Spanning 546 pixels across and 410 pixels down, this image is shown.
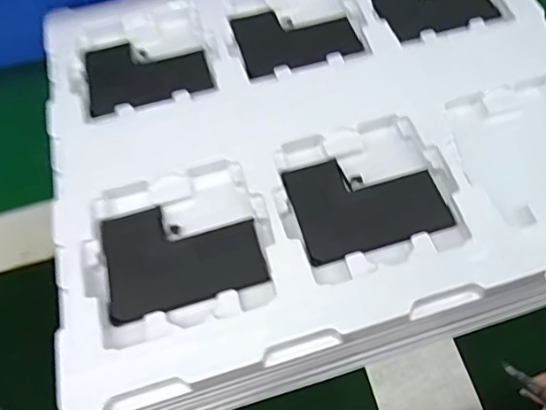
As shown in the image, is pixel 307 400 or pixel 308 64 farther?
pixel 308 64

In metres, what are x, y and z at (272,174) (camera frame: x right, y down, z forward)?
(0.000, -0.016, 0.286)

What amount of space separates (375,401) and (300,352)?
0.061 metres

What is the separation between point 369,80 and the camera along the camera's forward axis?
32.0 cm

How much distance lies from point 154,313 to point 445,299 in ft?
0.454

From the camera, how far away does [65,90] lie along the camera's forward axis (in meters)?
0.339

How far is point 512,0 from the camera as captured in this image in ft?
1.127

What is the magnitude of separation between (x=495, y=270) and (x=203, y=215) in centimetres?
15.2

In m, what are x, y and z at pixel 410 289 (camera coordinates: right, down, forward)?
(0.065, 0.040, 0.243)

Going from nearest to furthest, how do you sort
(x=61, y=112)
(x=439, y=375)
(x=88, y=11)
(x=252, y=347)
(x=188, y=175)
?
(x=252, y=347), (x=439, y=375), (x=188, y=175), (x=61, y=112), (x=88, y=11)

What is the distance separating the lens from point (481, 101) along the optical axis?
0.303 m

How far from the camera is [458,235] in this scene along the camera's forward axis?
25.7cm

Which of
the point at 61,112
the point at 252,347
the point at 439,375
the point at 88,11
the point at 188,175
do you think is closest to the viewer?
the point at 252,347

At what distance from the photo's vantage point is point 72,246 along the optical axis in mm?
277

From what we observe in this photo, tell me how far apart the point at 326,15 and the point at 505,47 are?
12.2 centimetres

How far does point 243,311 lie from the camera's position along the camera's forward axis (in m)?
0.248

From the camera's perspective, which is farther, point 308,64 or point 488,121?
point 308,64

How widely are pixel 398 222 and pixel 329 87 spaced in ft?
0.330

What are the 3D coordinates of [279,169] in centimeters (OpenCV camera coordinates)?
(0.4, -2.0, 29.5)

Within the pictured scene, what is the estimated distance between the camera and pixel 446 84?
12.23 inches

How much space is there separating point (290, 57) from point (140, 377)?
0.219 metres

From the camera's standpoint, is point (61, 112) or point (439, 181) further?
point (61, 112)

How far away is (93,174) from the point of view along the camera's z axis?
0.993 ft
